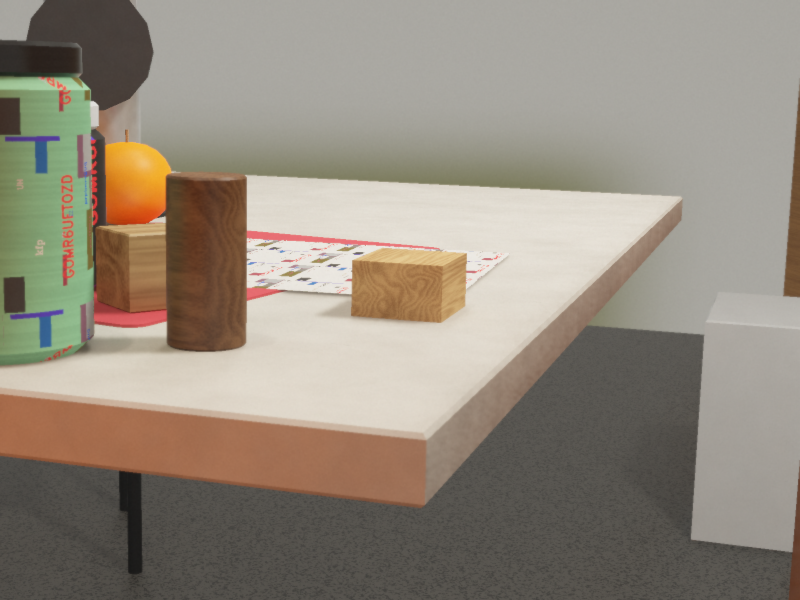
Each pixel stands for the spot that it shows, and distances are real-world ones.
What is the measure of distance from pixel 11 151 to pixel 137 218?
486 millimetres

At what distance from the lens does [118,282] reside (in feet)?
2.208

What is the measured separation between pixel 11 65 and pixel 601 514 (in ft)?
8.504

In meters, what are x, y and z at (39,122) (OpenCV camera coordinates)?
(-0.150, -0.074, 0.538)

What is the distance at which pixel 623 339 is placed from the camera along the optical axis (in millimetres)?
4987

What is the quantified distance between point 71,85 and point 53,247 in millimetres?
70

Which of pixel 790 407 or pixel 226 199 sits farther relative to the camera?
pixel 790 407

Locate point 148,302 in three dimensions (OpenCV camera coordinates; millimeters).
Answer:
(-131, 1, 670)

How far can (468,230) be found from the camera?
42.33 inches

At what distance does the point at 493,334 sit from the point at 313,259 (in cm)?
25.6

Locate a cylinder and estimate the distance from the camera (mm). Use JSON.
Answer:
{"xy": [206, 261], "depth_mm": 580}

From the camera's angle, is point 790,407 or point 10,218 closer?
point 10,218

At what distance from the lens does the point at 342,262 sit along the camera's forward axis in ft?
2.831

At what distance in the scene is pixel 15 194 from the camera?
0.537 m

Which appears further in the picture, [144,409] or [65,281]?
[65,281]

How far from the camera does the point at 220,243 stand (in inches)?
22.85

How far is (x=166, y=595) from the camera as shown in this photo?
2459mm

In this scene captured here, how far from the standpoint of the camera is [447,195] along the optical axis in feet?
4.541
